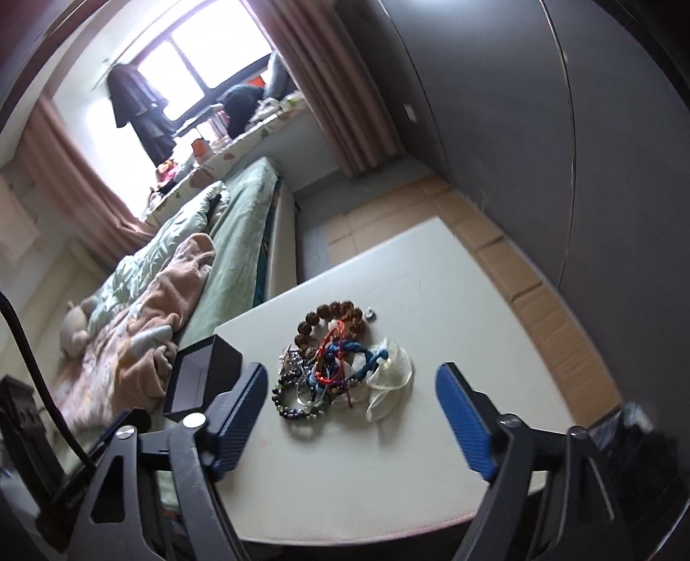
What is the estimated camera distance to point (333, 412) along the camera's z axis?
25.8 centimetres

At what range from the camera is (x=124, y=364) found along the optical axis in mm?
382

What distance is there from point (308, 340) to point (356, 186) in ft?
4.785

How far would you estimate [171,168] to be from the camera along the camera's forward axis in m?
1.963

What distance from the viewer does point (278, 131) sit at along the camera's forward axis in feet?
4.640

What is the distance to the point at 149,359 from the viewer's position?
1.290 ft

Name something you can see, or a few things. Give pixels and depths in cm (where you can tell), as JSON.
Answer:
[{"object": "sheer white pouch", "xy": [388, 384], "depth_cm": 24.0}, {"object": "box", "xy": [203, 380]}]

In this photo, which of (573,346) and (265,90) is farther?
(265,90)

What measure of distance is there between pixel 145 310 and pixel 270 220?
27.57 inches

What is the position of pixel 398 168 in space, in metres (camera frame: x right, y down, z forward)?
(0.309, -0.802, 1.505)

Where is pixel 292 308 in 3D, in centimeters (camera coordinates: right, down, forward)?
(-8.5, 1.7, 39.2)

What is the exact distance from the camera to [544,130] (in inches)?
14.49

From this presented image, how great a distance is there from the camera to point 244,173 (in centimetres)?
133.3

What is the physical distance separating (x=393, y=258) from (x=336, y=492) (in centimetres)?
29.4

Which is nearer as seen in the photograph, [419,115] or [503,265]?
[503,265]

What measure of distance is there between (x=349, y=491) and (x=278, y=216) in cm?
115.3

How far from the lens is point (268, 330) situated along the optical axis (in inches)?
15.17

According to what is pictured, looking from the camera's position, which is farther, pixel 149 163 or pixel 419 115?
pixel 149 163
